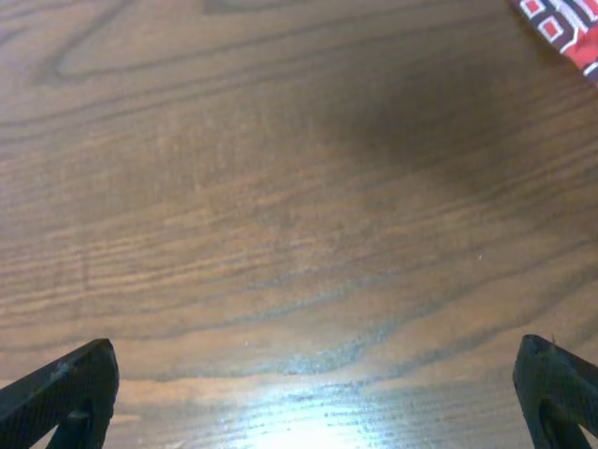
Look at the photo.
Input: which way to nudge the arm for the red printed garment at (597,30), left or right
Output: right
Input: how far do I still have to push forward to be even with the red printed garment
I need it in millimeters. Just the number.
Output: 148
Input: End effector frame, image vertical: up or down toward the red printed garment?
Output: up
